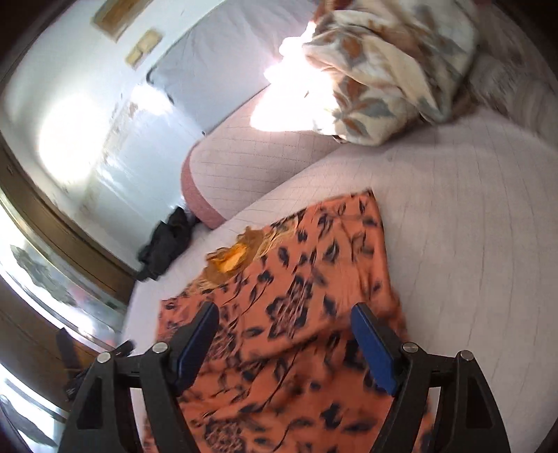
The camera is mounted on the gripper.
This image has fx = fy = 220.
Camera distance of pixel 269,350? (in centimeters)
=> ~22.6 centimeters
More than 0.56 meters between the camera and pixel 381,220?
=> No
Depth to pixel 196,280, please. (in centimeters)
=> ~43.9 centimeters
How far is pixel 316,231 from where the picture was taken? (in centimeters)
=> ~29.7 centimeters
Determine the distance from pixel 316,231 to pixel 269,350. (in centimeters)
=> ~16.8 centimeters
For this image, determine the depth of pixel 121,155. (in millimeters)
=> ~730 millimeters
